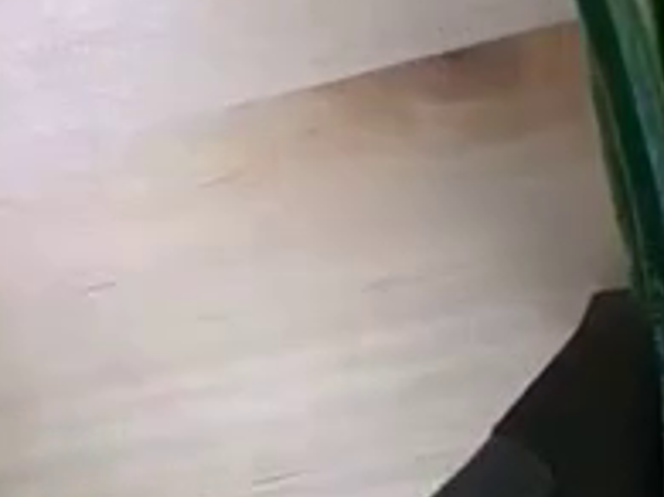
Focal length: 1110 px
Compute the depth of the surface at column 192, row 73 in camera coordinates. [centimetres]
10.3

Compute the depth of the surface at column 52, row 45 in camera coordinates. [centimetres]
10.6

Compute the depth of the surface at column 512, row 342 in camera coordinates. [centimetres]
10.6

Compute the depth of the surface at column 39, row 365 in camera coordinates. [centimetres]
12.1

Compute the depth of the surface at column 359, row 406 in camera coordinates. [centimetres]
11.3

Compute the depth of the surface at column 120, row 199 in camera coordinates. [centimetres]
11.1

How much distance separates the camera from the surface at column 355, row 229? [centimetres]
10.5

